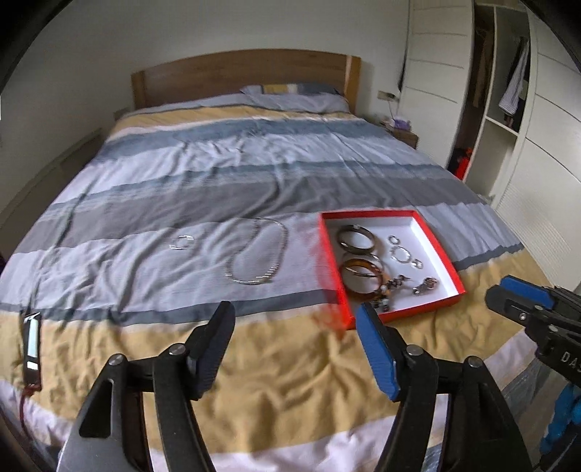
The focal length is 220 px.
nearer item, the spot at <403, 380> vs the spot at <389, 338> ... the spot at <403, 380>
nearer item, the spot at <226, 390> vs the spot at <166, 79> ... the spot at <226, 390>
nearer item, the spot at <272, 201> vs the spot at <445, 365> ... the spot at <445, 365>
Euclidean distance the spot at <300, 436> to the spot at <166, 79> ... 80.7 inches
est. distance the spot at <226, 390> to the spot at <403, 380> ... 8.3 inches
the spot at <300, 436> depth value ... 6.8 inches
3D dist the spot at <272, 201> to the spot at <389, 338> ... 16.6 inches
